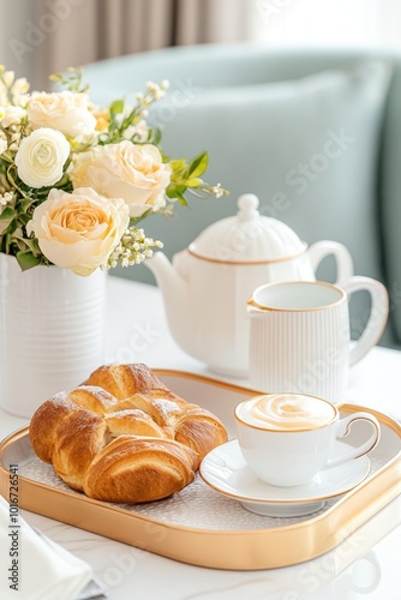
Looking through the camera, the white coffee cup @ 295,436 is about 129 centimeters away.
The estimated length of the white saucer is 14 centimeters.
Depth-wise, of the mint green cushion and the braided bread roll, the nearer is the braided bread roll.
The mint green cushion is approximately 51 centimeters in width.
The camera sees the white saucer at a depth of 131 centimeters.
